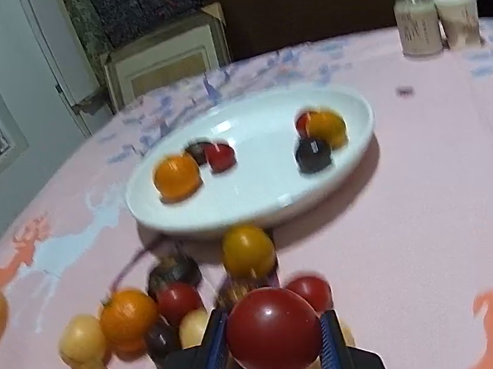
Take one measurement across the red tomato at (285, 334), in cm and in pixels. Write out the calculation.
Real span: about 2.9 cm
Opposite edges: (226, 334), (321, 334)
Span in the image = 321 - 226 = 95 px
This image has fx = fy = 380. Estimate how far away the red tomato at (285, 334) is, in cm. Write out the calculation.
Depth = focal length * real span / span in the image = 380 * 2.9 / 95 = 11.6 cm
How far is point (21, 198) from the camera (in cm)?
127.0
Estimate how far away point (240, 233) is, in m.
0.258
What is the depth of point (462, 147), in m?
0.305
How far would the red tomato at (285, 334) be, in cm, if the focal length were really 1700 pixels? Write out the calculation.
Depth = focal length * real span / span in the image = 1700 * 2.9 / 95 = 51.9 cm
